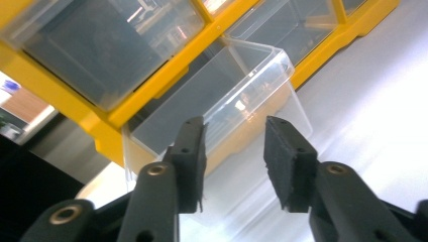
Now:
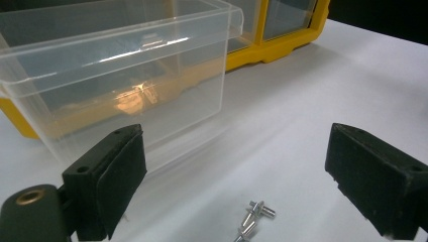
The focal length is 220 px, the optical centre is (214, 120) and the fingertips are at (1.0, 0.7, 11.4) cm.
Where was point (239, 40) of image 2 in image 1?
[320, 28]
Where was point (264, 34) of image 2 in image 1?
[346, 7]
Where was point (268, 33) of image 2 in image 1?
[350, 4]
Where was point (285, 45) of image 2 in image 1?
[377, 7]
